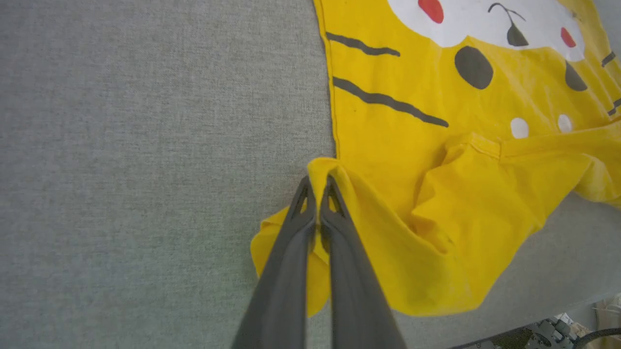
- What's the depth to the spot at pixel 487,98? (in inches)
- I'd say 6.6 in.
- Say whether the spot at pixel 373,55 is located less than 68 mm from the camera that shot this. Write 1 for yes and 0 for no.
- 0
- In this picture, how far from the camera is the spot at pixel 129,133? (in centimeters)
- Around 12.0 cm.
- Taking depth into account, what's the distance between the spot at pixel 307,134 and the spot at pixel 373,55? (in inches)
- Roughly 2.7 in.
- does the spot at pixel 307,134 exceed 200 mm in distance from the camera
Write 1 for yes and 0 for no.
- 0
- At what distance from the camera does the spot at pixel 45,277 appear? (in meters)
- Somewhere near 0.106 m.
